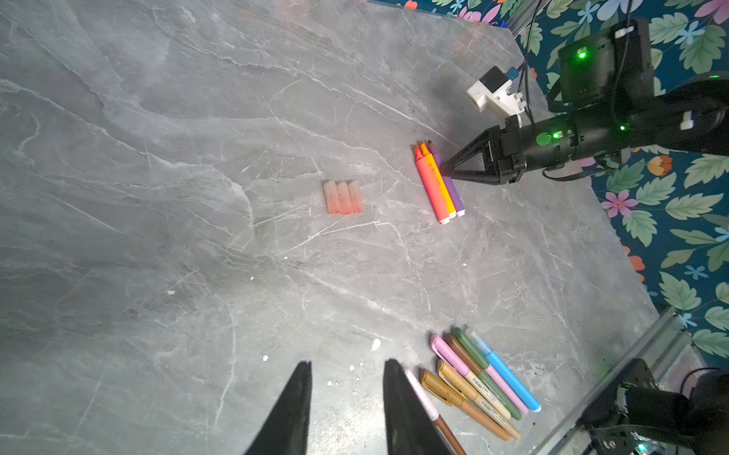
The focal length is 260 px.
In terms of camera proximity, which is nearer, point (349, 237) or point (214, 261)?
point (214, 261)

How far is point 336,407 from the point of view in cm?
25.7

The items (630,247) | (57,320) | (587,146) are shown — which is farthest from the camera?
(630,247)

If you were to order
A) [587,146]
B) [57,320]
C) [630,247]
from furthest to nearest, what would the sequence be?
1. [630,247]
2. [587,146]
3. [57,320]

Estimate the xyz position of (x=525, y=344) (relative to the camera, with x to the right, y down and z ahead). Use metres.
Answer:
(0.258, 0.156, 0.372)

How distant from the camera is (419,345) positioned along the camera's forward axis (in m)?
0.311

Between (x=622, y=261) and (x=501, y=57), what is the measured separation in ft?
1.633

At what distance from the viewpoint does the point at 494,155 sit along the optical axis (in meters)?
0.343

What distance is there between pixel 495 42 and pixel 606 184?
41.5 centimetres

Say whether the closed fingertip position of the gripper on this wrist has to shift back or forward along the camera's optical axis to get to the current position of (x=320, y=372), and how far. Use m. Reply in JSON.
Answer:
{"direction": "forward", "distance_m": 0.168}

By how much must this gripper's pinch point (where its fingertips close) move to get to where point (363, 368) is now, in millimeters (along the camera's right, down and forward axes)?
(15, 91, 184)

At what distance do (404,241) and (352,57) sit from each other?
0.295 meters

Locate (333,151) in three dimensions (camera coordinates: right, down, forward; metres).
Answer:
(-0.022, -0.101, 0.348)

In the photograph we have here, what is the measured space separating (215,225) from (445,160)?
0.355 meters

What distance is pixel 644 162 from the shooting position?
55.0cm

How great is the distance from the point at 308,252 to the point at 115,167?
0.666 feet

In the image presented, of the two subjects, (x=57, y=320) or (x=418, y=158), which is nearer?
(x=57, y=320)

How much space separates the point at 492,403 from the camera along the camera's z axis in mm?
314

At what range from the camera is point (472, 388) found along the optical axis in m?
0.307

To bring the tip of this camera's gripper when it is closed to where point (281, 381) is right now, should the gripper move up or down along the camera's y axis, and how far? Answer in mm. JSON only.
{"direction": "down", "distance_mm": 86}

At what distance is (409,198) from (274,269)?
0.210m

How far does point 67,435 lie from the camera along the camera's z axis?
188mm

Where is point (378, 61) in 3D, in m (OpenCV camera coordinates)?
(0.049, -0.271, 0.436)

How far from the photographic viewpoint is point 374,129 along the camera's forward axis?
38.6 centimetres

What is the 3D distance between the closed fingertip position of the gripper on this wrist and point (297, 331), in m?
0.186

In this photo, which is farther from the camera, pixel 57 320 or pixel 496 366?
pixel 496 366

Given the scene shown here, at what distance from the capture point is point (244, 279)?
261mm
